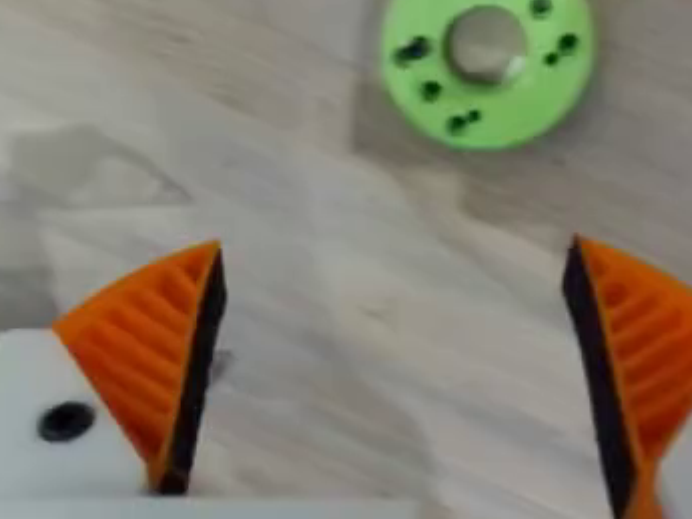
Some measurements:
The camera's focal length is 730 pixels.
nearest pick (the green disc at (x=488, y=45), point (x=388, y=393)): the green disc at (x=488, y=45)
real distance point (x=646, y=289) to point (x=620, y=145): 18.9 cm
farther of point (x=526, y=471) and point (x=341, y=81): point (x=526, y=471)
sensor-to-point (x=646, y=289) distance: 15.6 cm
the green disc at (x=488, y=45) → point (x=269, y=355) length: 21.2 cm
